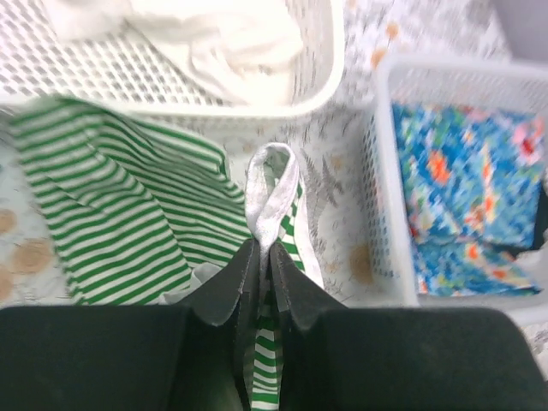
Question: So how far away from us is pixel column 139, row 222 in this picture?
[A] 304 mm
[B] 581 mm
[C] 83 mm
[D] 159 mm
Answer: A

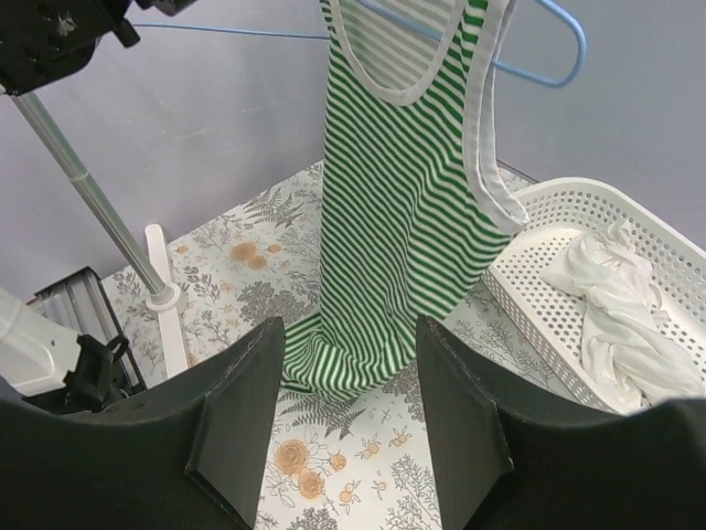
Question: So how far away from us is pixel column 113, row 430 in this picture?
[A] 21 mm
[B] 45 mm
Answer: B

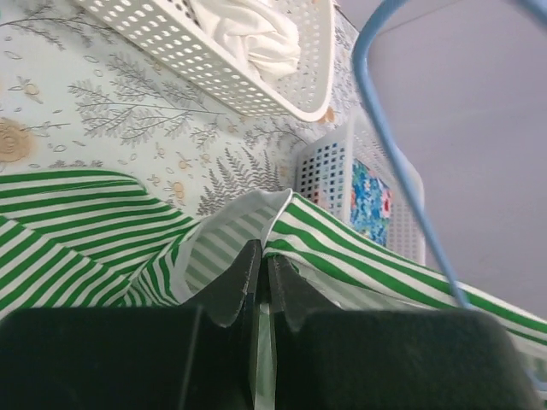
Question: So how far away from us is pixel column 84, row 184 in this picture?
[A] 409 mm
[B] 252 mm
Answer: B

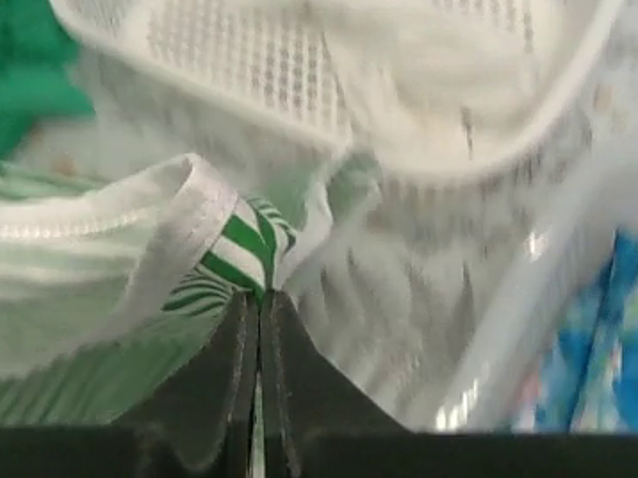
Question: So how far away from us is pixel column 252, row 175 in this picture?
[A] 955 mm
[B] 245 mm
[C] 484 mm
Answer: C

